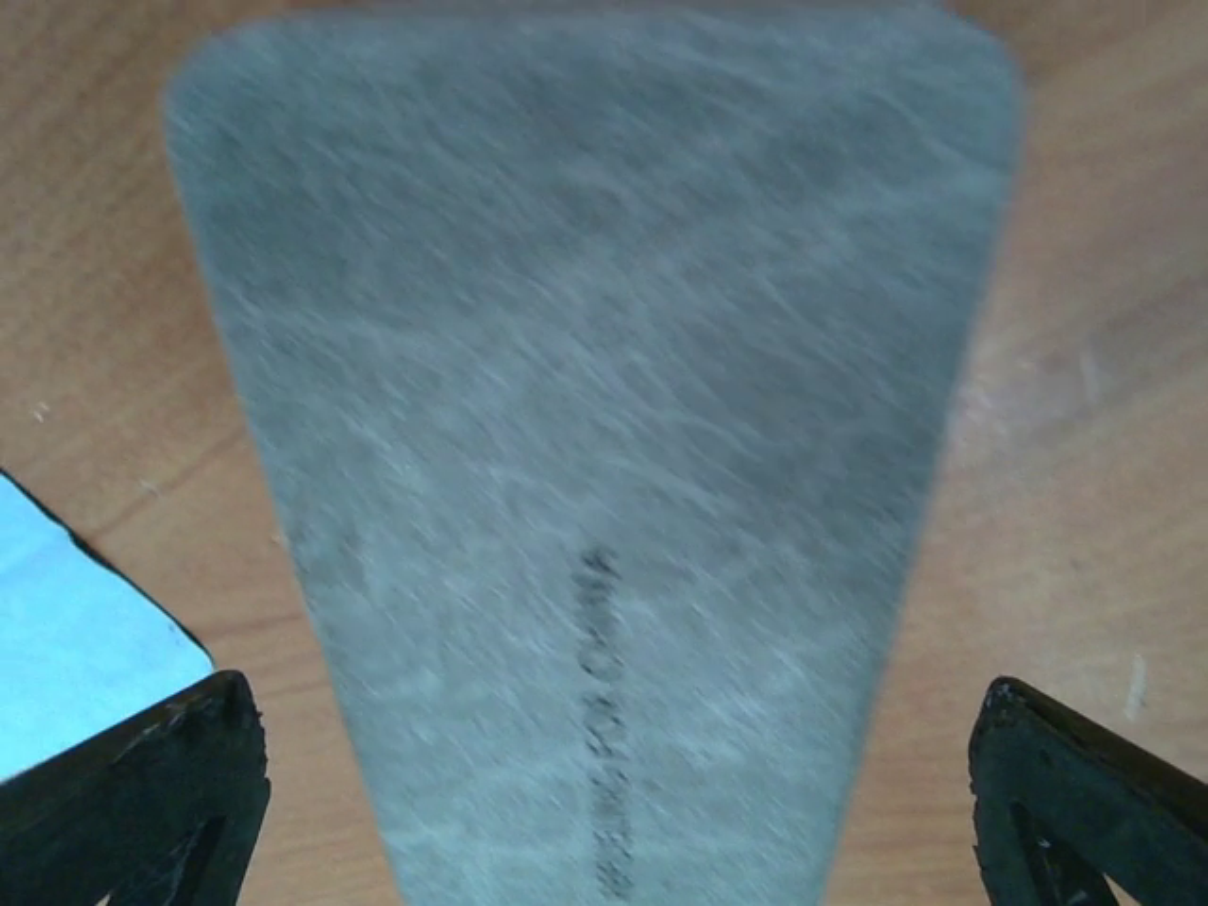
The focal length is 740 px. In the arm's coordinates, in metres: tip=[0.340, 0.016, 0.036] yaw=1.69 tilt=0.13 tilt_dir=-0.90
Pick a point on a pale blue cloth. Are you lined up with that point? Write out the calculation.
Pale blue cloth: at (89, 652)
Where the gripper would land: (614, 701)
Offset right in the picture ≈ -0.108 m
Offset up in the picture ≈ -0.031 m, after correcting for the viewing angle (in raw pixels, the point is above the landing spot)
Picture right, in the arm's axes = (cos(yaw), sin(yaw)) = (cos(1.69), sin(1.69)) = (-0.119, 0.993)
Picture up, in the arm's axes = (-sin(yaw), cos(yaw)) = (-0.993, -0.119)
Move = offset right · picture right + offset up · picture up = -0.108 · (-0.119, 0.993) + (-0.031) · (-0.993, -0.119) = (0.044, -0.104) m
Target = tip + move = (0.340, 0.016) + (0.044, -0.104) = (0.384, -0.088) m
Distance to move = √(0.044² + (-0.104)²) = 0.113 m
Lined up (within 0.02 m)? 0.113 ≥ 0.02, so no
